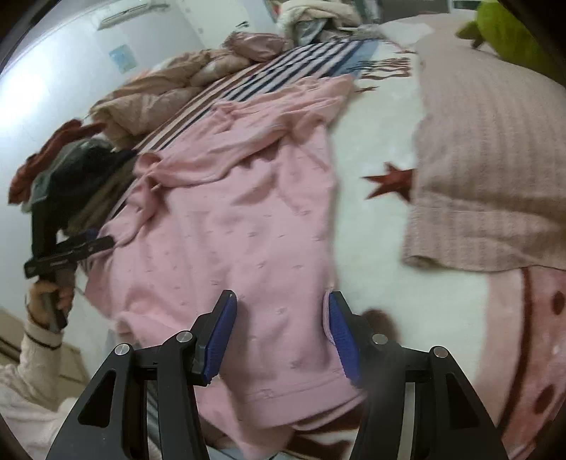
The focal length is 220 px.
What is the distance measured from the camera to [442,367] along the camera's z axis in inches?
1.95

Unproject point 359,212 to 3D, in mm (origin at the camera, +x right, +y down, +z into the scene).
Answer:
(58, -20, 145)

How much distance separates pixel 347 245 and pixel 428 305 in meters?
0.06

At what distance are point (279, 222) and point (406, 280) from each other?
95 millimetres

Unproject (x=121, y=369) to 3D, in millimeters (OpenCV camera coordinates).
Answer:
(-53, 44, 50)

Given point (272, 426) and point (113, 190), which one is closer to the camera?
point (272, 426)

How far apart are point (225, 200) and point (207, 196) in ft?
0.10

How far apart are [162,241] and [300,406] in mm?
202

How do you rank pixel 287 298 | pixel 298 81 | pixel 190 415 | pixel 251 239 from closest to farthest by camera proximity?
pixel 190 415 < pixel 287 298 < pixel 251 239 < pixel 298 81

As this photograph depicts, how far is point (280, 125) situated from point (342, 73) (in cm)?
31.9

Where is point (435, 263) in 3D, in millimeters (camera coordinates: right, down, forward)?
(91, 13, 101)

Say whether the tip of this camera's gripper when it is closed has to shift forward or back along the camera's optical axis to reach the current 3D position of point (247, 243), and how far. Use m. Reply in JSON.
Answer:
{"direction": "forward", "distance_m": 0.026}

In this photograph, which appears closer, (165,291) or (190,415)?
(190,415)

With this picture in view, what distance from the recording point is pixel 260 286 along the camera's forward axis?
0.13m

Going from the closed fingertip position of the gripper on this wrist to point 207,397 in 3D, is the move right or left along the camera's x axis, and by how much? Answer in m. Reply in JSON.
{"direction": "left", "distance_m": 0.041}

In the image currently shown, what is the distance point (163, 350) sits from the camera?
64 mm

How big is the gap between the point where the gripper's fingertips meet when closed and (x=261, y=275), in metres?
0.02

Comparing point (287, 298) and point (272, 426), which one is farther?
point (287, 298)

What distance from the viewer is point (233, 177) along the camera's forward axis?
0.712 ft

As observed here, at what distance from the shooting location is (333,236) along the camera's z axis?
0.14 metres

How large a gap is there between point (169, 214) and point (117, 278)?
4.08 inches

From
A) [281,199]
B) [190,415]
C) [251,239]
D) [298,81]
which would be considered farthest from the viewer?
[298,81]

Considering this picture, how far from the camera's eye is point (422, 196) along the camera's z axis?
112mm

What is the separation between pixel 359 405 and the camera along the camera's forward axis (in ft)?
0.25

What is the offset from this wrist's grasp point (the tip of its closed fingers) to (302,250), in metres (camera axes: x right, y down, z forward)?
(0.014, -0.031, 0.004)

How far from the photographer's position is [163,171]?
0.817ft

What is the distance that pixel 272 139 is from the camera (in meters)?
0.22
